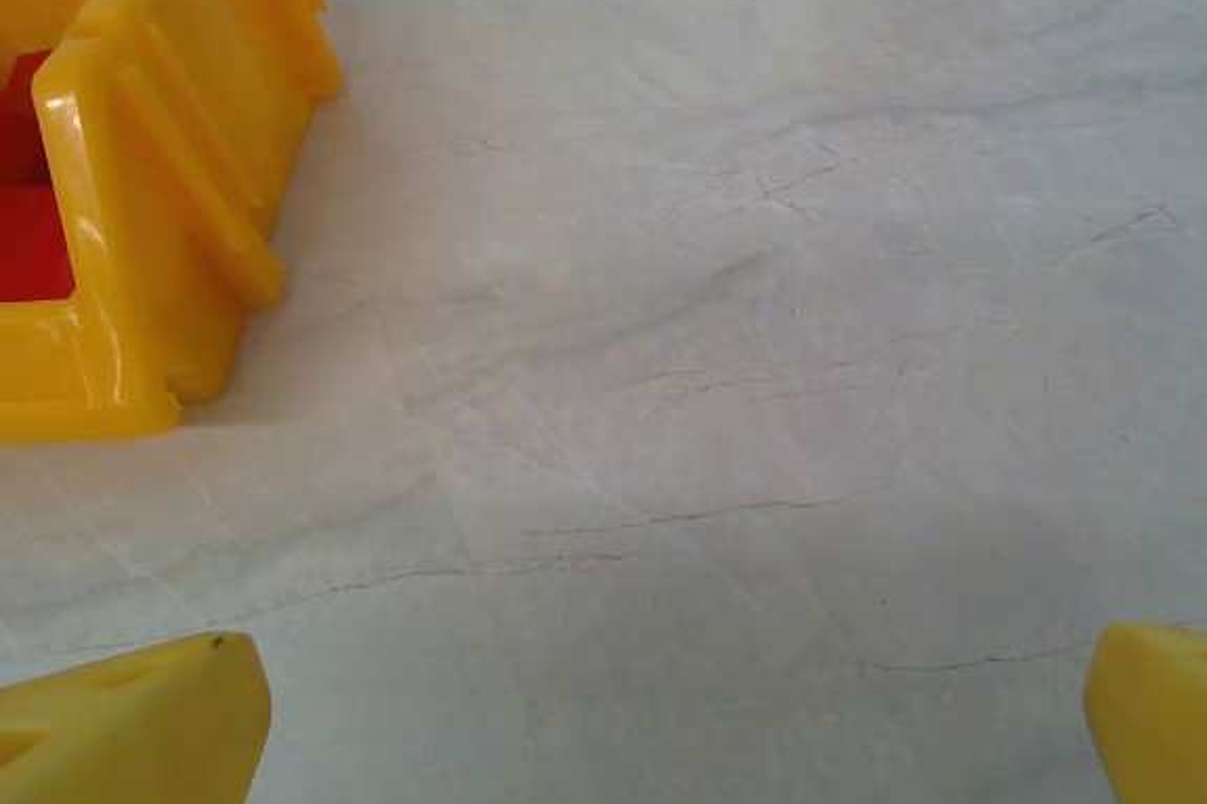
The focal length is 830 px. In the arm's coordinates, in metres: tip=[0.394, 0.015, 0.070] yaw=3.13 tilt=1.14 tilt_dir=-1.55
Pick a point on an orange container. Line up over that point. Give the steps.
Orange container: pixel (189, 171)
Spot straight below the gripper: (700, 788)
Error right in the image ≈ -0.102 m
Error up in the image ≈ 0.111 m
Image right, in the arm's axes = (cos(yaw), sin(yaw)) = (cos(3.13), sin(3.13)) = (-1.000, 0.012)
Image up, in the arm's axes = (-sin(yaw), cos(yaw)) = (-0.012, -1.000)
Move = error right × image right + error up × image up = -0.102 × (-1.000, 0.012) + 0.111 × (-0.012, -1.000) = (0.101, -0.112) m
Target = tip + move = (0.394, 0.015) + (0.101, -0.112) = (0.495, -0.097) m
Distance to move = √(0.101² + (-0.112)²) = 0.151 m
Lined up to begin with (within 0.02 m)? 0.151 ≥ 0.02, so no
